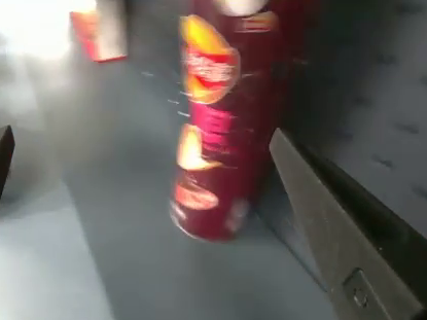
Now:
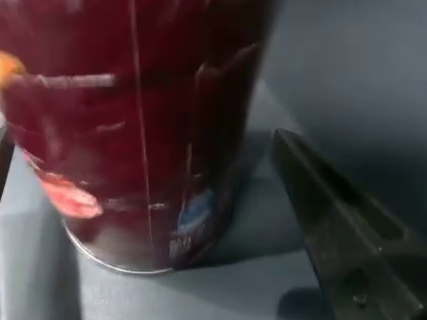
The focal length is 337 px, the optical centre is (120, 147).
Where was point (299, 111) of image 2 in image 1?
[113, 261]
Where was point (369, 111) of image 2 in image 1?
[150, 260]
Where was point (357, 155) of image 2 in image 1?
[138, 291]
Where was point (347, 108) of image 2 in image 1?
[139, 258]
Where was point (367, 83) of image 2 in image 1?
[154, 240]
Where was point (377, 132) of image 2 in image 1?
[151, 274]
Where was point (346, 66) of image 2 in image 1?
[145, 227]
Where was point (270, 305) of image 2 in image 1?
out of view
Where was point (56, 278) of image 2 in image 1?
out of view
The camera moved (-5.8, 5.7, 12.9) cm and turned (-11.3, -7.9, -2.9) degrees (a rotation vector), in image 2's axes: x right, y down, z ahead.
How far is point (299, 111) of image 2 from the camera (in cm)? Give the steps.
In image 1: (113, 261)
Lens distortion: small
Without the rotation = (113, 261) rotated by (11.3, 7.9, 2.9) degrees = (155, 192)
Disparity in x = 155 - 299 = -144 px
Pixels from centre = 155 - 120 = 35 px
Depth = (focal length × move right - pixels from centre × move ahead) / disparity = (337 × (-5.8) - 35 × 12.9) / (-144) = (-1954.6 - 451.5) / (-144) = -2406.1 / (-144) = 16.7 cm
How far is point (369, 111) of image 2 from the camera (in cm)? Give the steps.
In image 1: (150, 260)
Lens distortion: small
Without the rotation = (150, 260) rotated by (11.3, 7.9, 2.9) degrees = (191, 194)
Disparity in x = 191 - 369 = -178 px
Pixels from centre = 191 - 120 = 71 px
Depth = (focal length × move right - pixels from centre × move ahead) / disparity = (337 × (-5.8) - 71 × 12.9) / (-178) = (-1954.6 - 915.9) / (-178) = -2870.5 / (-178) = 16.1 cm
